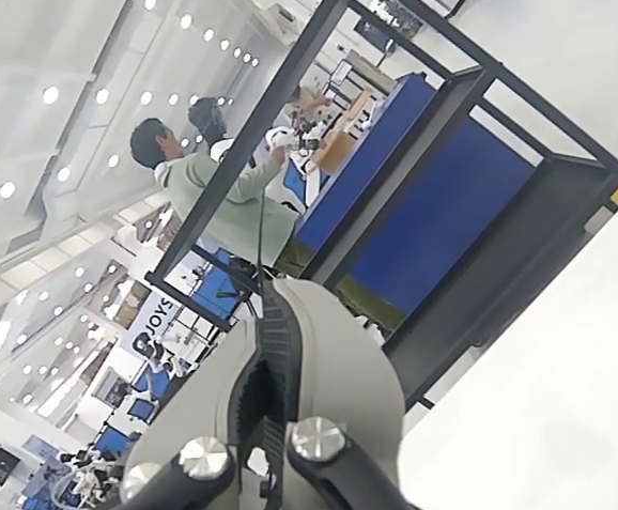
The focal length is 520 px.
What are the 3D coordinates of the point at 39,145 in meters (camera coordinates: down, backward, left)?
(-1.276, -5.680, 3.011)

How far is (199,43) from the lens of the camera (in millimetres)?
6458

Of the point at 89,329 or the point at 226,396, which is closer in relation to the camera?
the point at 226,396

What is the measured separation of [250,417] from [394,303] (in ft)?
5.163

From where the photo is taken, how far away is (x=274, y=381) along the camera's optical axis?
0.387 ft

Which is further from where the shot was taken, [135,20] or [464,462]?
[135,20]

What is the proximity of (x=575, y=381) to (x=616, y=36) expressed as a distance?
2711mm

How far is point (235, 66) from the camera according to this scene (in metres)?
6.524

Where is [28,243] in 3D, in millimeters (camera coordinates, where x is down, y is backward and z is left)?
(-179, -5921, 3331)

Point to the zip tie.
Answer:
(257, 246)

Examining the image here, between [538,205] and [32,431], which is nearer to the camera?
[538,205]

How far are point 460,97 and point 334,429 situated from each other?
1.171m

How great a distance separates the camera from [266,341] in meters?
0.117

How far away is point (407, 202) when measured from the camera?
1.547 metres

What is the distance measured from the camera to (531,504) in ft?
1.313

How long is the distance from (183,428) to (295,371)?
2.6 centimetres

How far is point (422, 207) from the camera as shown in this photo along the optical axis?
60.90 inches

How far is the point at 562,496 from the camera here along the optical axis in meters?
0.384
